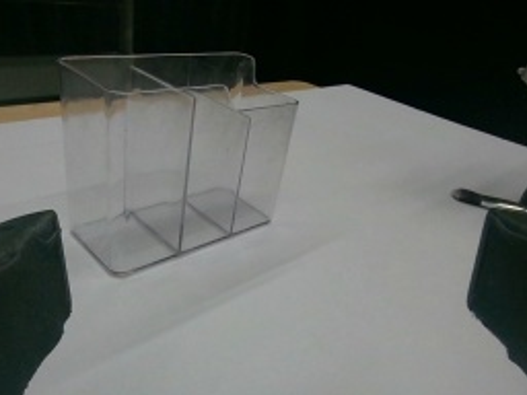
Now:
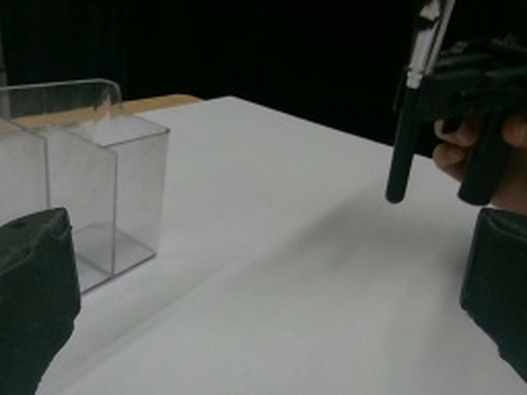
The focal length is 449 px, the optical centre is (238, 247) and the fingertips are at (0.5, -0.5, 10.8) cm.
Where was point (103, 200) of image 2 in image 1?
[233, 163]
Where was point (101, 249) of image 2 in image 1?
[223, 210]
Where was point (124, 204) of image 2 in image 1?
[249, 170]
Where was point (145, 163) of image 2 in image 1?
[272, 132]
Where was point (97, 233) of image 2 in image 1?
[221, 195]
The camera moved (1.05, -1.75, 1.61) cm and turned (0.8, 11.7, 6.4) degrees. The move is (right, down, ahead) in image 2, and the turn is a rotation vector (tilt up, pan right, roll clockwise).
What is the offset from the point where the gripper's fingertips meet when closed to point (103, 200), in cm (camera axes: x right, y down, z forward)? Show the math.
Match in image 1: (233, 163)
Lens distortion: small
With the camera's turn undone = (233, 163) rotated by (-0.8, -11.7, -6.4) degrees = (131, 174)
Parallax in x = 131 - 103 = 28 px
Pixels from centre = 131 - 238 = -107 px
Depth = (focal length · move right - pixels from centre · move ahead) / parallax = (449 · 1.05 - (-107) · 1.61) / 28 = (471.45 - (-172.27)) / 28 = 643.72 / 28 = 23.0 cm
Right of the camera = (x - centre x) · depth / focal length = (103 - 238) · 23.0 / 449 = -6.9 cm
Down from the camera = (y - centre y) · depth / focal length = (200 - 247) · 23.0 / 449 = -2.4 cm
From the fingertips = (right, down, depth) - fingertips = (-6.9, -2.4, 23.0) - (0.5, -0.5, 10.8) = (-7.4, -1.9, 12.2) cm
Between the fingers? no
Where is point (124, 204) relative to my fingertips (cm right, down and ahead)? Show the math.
Match in image 1: (249, 170)
Lens distortion: small
With the camera's turn undone = (249, 170) rotated by (-0.8, -11.7, -6.4) degrees = (148, 180)
Parallax in x = 148 - 124 = 24 px
Pixels from centre = 148 - 238 = -90 px
Depth = (focal length · move right - pixels from centre · move ahead) / parallax = (449 · 1.05 - (-90) · 1.61) / 24 = (471.45 - (-144.9)) / 24 = 616.35 / 24 = 25.7 cm
Right of the camera = (x - centre x) · depth / focal length = (124 - 238) · 25.7 / 449 = -6.5 cm
Down from the camera = (y - centre y) · depth / focal length = (204 - 247) · 25.7 / 449 = -2.5 cm
From the fingertips = (right, down, depth) - fingertips = (-6.5, -2.5, 25.7) - (0.5, -0.5, 10.8) = (-7.0, -2.0, 14.9) cm
Between the fingers? no
